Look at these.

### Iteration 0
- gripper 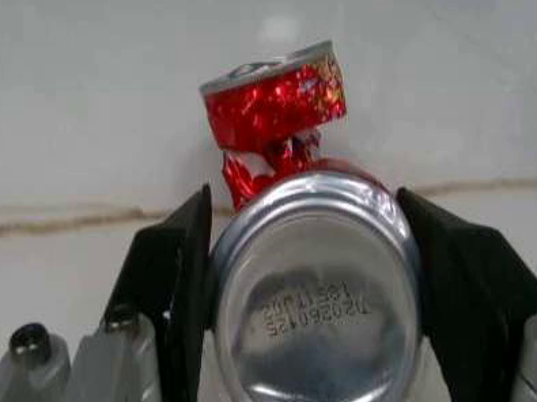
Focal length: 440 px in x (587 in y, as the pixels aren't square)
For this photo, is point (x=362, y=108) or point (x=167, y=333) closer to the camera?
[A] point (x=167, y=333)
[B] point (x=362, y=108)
[A] point (x=167, y=333)
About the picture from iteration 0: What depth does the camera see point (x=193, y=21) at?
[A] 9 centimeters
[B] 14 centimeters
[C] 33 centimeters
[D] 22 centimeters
[C] 33 centimeters
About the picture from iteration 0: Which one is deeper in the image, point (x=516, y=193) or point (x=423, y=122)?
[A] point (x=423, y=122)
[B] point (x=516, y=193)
[A] point (x=423, y=122)

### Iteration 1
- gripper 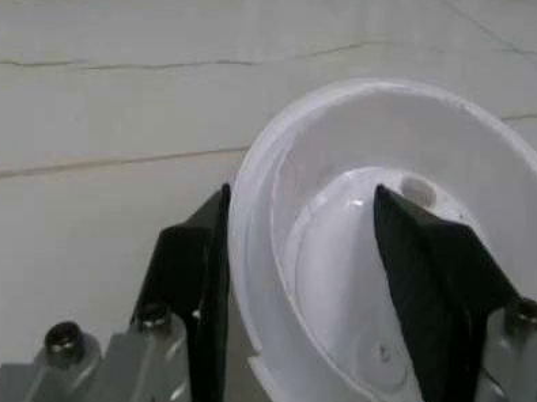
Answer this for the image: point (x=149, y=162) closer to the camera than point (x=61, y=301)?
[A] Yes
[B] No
[B] No
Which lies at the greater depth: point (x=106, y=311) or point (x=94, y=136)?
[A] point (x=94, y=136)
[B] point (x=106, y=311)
[A] point (x=94, y=136)
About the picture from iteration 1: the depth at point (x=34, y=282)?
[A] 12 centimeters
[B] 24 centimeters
[A] 12 centimeters

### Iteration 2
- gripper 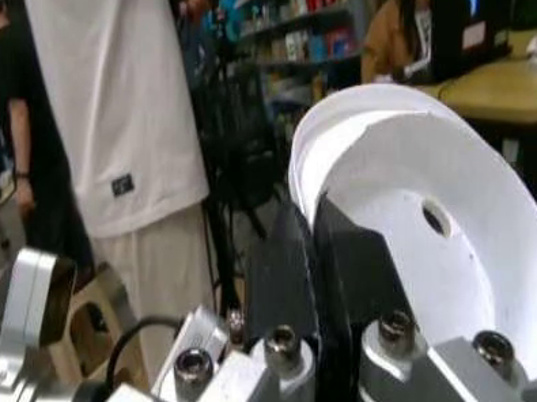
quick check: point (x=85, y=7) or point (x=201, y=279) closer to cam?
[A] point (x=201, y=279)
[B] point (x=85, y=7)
[B] point (x=85, y=7)
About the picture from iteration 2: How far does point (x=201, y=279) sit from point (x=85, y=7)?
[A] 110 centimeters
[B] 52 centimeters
[B] 52 centimeters
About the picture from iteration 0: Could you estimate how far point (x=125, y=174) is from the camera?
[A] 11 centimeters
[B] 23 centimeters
[B] 23 centimeters
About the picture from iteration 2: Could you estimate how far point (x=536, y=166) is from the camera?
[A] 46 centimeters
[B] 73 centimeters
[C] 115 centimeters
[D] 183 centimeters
[C] 115 centimeters
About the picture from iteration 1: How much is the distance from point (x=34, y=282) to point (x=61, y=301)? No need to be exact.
1 centimeter
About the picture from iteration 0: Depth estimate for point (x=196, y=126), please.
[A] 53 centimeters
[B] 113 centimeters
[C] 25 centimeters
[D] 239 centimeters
[C] 25 centimeters
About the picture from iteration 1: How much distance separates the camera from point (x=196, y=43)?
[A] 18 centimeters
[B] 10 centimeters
[A] 18 centimeters
